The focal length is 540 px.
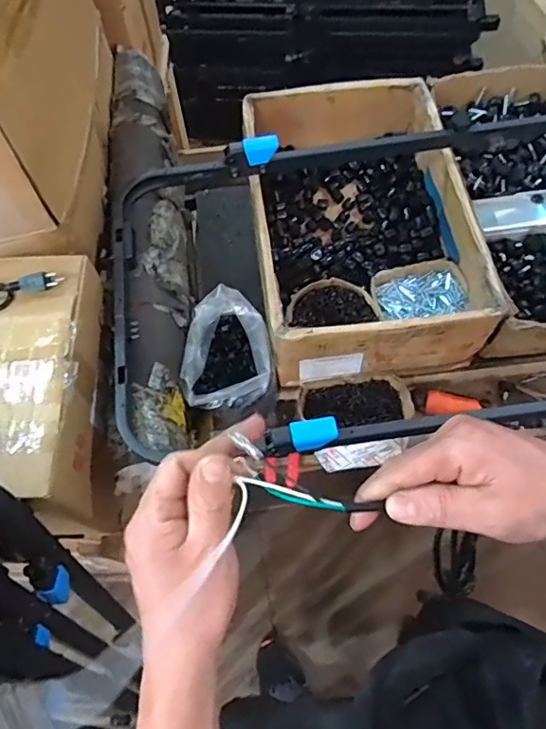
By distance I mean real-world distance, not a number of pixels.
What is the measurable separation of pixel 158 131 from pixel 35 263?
15.42 inches

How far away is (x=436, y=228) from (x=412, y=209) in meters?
0.065

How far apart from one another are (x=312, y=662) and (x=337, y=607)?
150mm

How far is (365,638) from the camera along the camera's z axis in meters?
1.377

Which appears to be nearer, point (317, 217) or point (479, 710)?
point (479, 710)

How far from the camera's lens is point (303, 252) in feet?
3.301

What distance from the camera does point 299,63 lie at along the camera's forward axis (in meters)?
1.676

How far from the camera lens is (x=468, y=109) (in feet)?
3.731

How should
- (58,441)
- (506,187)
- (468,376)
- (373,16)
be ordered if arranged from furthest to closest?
(373,16) → (506,187) → (468,376) → (58,441)

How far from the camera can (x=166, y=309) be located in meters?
0.808

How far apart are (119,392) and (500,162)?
0.902m

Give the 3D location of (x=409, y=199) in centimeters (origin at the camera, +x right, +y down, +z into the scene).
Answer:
(26.4, -31.9, 103.7)

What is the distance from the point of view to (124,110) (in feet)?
3.213

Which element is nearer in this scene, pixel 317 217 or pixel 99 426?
pixel 99 426

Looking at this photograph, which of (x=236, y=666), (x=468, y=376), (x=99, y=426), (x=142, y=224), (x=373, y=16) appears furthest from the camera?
(x=373, y=16)

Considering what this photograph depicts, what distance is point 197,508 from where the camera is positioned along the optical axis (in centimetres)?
34.1

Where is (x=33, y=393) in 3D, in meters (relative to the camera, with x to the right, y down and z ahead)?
(-0.294, 0.036, 0.652)

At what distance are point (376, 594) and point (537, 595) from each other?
0.376 meters

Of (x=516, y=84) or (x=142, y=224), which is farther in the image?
(x=516, y=84)

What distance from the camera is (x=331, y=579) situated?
143.0cm

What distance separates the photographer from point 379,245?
40.02 inches

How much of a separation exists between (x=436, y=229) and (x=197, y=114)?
1.307 meters

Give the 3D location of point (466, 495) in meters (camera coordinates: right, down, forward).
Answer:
(0.124, 0.083, 0.346)
